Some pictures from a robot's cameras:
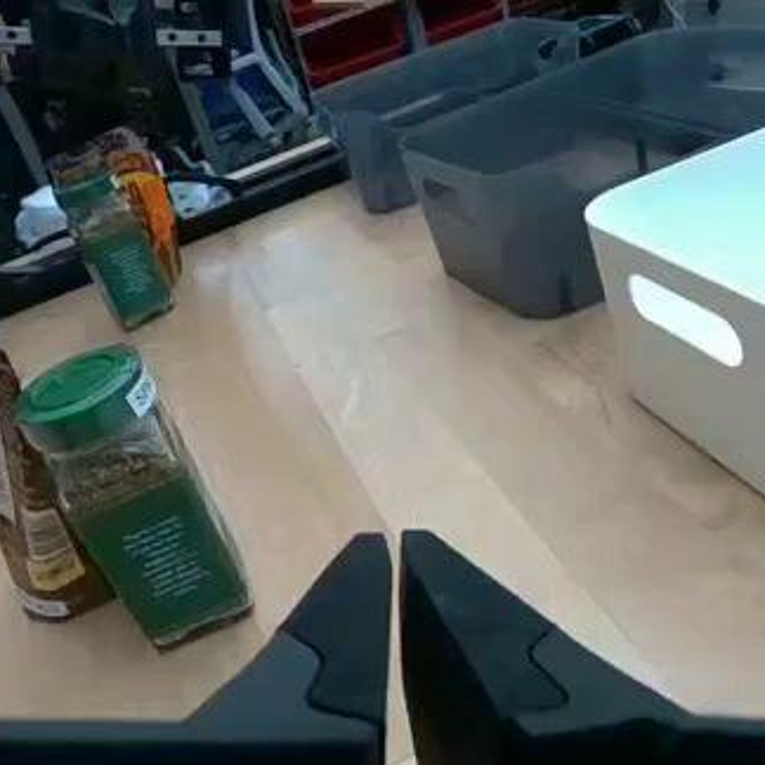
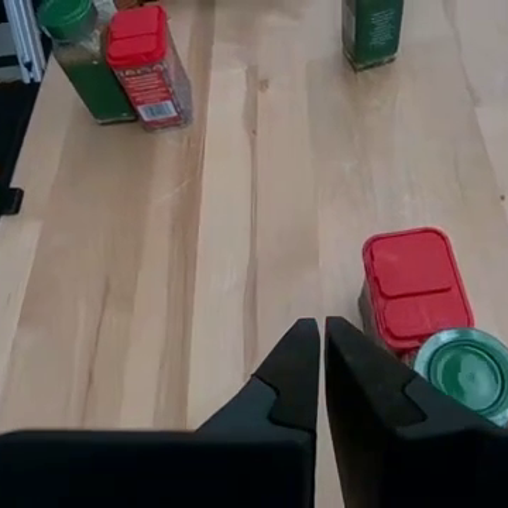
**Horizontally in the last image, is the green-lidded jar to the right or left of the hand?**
Right

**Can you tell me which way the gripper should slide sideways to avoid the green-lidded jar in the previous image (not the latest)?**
Right

